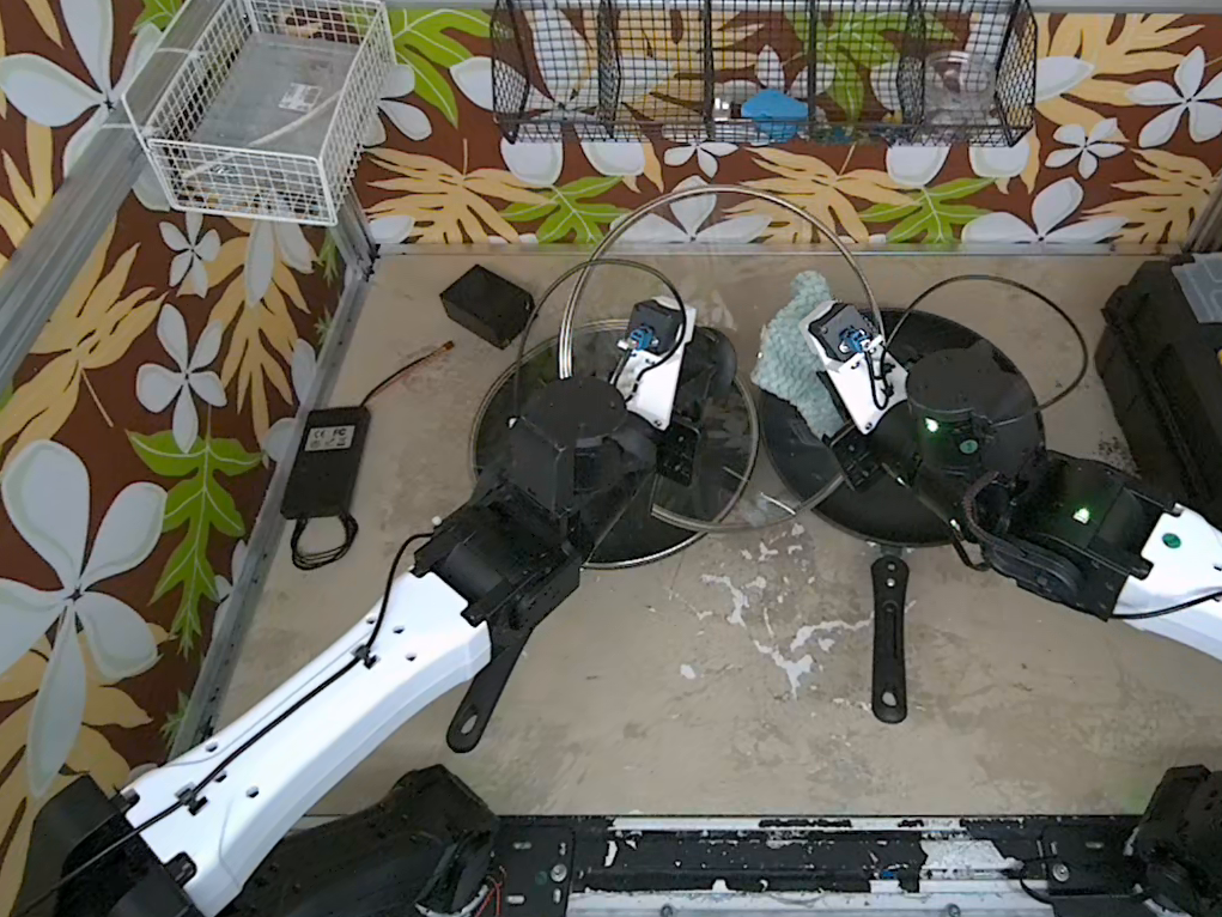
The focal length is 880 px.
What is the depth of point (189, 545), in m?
0.89
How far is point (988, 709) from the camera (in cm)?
84.7
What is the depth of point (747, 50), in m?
0.99
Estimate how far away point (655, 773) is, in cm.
81.6
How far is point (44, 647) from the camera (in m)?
0.69
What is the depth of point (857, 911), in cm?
74.5
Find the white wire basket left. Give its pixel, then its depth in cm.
(263, 101), 87.1 cm
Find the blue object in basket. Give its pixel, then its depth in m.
(778, 113), 0.952 m
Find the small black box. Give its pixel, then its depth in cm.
(497, 314), 110.0 cm
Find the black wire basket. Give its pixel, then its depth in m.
(778, 49), 1.020 m
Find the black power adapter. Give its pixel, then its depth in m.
(328, 465), 1.001 m
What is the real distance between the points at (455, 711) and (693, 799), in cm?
23.2
